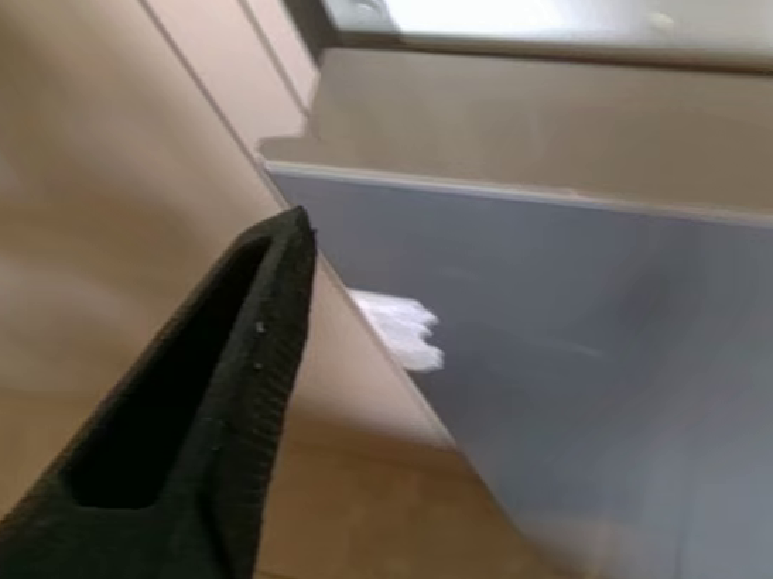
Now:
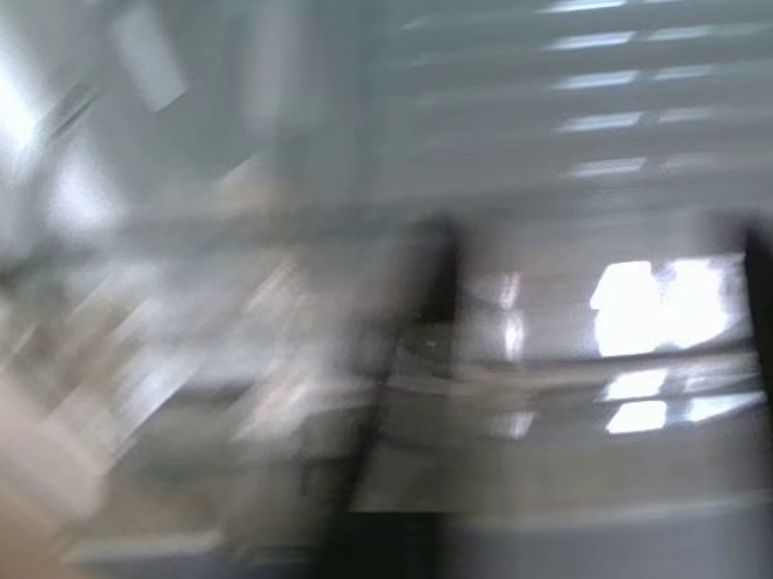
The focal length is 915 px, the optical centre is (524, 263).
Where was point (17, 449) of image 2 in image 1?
[232, 98]
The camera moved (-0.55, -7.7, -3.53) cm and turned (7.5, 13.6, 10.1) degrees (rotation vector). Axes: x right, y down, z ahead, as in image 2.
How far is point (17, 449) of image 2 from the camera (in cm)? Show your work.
In image 1: (232, 98)
Lens distortion: small
With the camera's turn undone = (232, 98) rotated by (-7.5, -13.6, -10.1) degrees = (-43, 287)
Disparity in y = 287 - 449 = -162 px
Pixels from centre = 287 - 263 = 24 px
Depth = (focal length * move down - pixels from centre * move ahead) / disparity = (915 * (-7.7) - 24 * (-3.53)) / (-162) = (-7045.5 - (-84.72)) / (-162) = -6960.78 / (-162) = 43.0 cm
